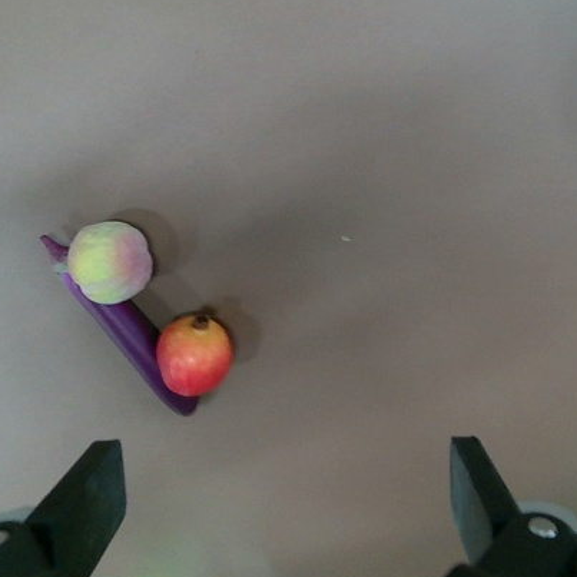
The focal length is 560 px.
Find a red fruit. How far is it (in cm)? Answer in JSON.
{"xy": [195, 344], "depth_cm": 54.5}
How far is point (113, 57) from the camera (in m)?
0.500
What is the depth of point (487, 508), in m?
0.114
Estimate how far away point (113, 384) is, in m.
0.651
